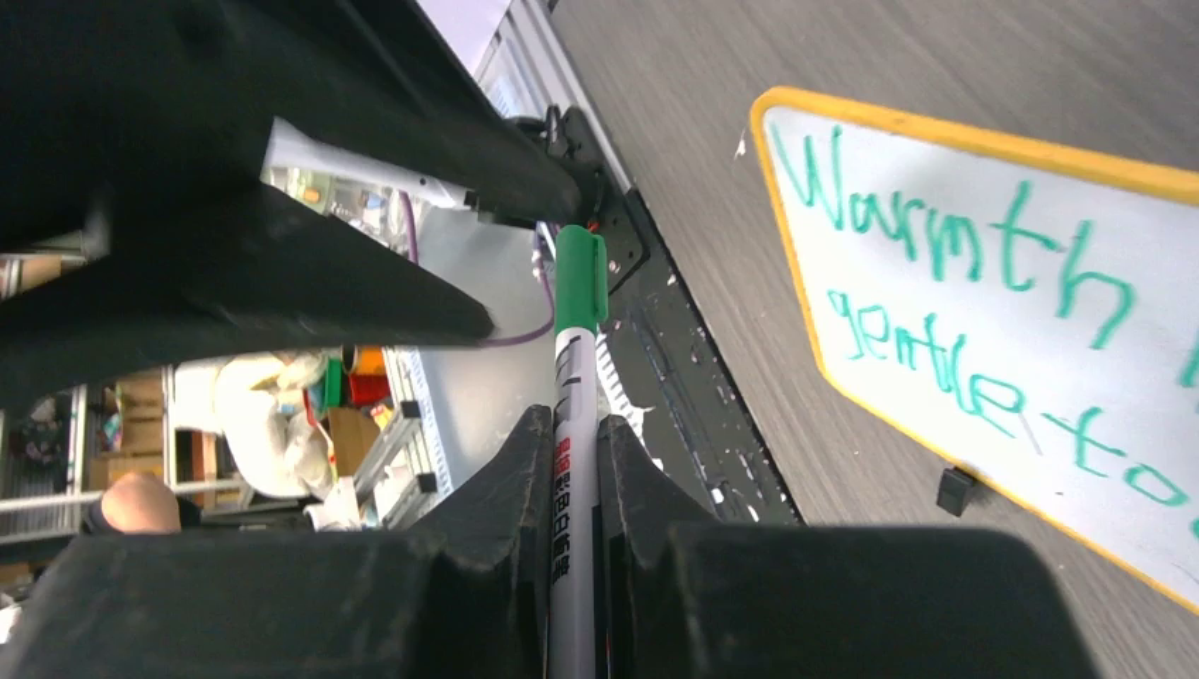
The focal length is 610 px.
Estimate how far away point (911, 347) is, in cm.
27.6
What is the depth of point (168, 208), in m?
0.14
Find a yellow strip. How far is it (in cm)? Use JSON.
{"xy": [1155, 180], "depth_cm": 14.4}
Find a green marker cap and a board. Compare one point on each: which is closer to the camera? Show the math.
Green marker cap: at (580, 286), depth ≈ 16.1 cm
Board: at (993, 251), depth ≈ 19.7 cm
Compare the depths: 16.1 < 19.7
Closer: green marker cap
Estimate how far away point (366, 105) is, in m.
0.11
